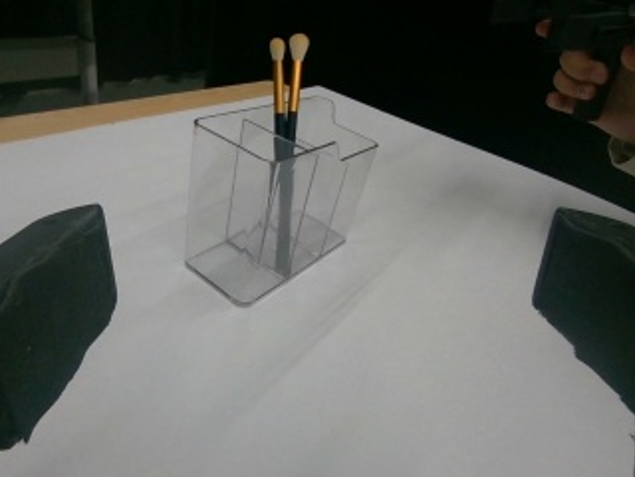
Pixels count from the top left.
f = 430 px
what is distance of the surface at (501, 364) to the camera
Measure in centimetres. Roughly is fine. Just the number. 28
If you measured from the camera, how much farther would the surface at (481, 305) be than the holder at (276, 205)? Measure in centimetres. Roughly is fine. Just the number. 9
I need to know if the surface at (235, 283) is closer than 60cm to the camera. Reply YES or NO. YES
